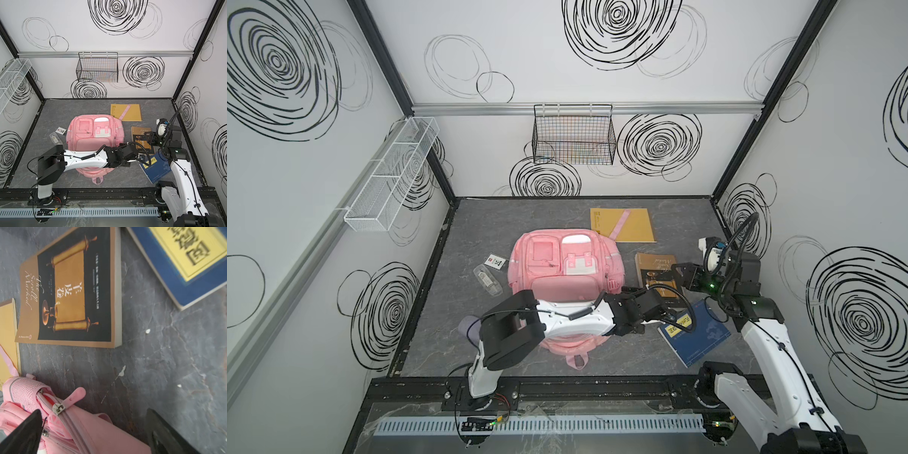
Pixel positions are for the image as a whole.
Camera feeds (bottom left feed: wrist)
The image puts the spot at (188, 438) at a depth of 133 millimeters.
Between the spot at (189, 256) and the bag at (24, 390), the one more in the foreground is the spot at (189, 256).
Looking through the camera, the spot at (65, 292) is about 174 millimeters away.
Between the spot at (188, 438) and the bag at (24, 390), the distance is 218 millimeters.
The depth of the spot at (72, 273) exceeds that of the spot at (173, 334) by 35 millimeters.
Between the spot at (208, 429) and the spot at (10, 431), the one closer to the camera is the spot at (208, 429).
